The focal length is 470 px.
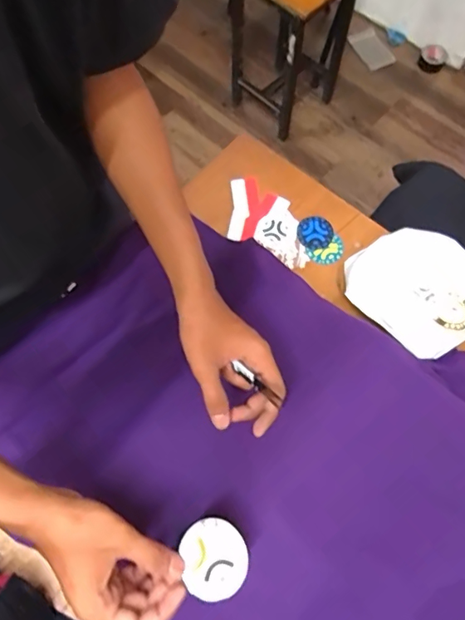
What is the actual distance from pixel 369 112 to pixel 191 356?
1.658 metres

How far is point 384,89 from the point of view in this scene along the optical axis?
1.814 m

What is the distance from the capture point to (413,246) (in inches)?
27.72

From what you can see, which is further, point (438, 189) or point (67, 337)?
point (438, 189)

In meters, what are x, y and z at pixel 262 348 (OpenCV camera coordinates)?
(0.029, 0.037, 0.459)

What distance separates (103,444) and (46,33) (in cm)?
55.3

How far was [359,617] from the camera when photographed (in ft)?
1.588

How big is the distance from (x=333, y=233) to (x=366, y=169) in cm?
112.2

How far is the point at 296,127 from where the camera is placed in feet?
5.913

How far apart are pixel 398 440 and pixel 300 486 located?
123 millimetres

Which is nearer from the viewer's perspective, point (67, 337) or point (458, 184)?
point (67, 337)

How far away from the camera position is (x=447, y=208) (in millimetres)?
1145

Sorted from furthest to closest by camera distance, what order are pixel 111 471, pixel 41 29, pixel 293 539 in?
pixel 111 471 → pixel 293 539 → pixel 41 29

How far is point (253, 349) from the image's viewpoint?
0.455m

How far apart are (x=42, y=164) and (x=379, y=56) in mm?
1946

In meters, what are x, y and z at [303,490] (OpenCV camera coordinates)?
(0.081, 0.206, 0.548)

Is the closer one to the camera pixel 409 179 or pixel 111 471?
pixel 111 471

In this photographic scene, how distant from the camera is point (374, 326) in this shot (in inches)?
24.06

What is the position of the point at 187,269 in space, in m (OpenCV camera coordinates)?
(-0.044, -0.040, 0.457)

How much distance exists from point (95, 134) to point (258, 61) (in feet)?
5.360

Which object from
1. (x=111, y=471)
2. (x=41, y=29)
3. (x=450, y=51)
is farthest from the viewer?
(x=450, y=51)

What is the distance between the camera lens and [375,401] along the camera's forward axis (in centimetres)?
56.3

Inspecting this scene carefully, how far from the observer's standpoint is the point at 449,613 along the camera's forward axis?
0.478 metres
